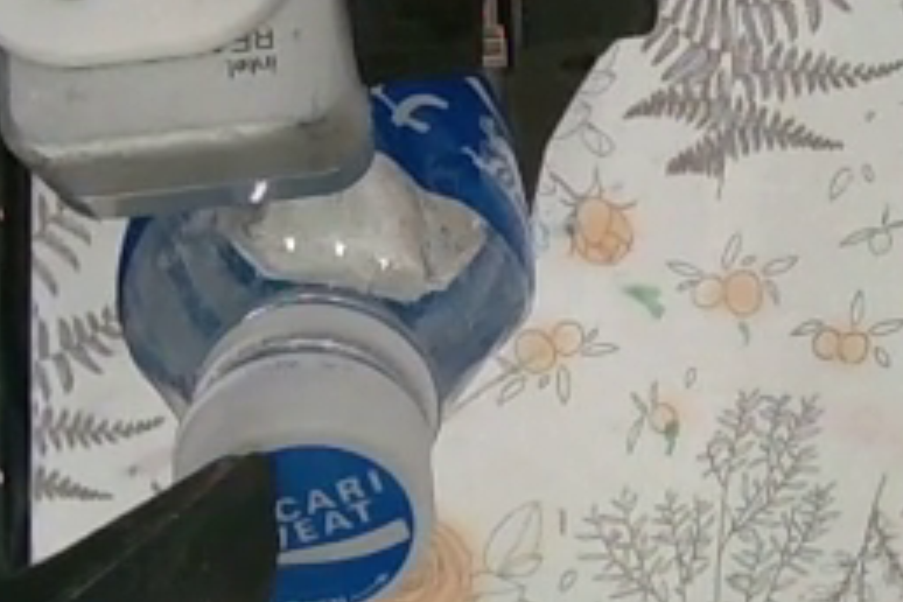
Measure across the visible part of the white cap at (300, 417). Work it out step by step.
Actual size ≈ 3.6 cm
Edge pixels: (240, 331), (408, 572)
Apparent size = √((408 − 240)² + (572 − 331)²) = 294 px
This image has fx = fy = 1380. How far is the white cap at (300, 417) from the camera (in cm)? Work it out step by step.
Distance = focal length × actual size / apparent size = 1380 × 3.6 / 294 = 16.9 cm
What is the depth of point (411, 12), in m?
0.16
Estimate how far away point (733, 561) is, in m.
0.41
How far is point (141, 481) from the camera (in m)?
0.39
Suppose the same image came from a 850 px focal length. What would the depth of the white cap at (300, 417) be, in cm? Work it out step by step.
Distance = focal length × actual size / apparent size = 850 × 3.6 / 294 = 10.4 cm
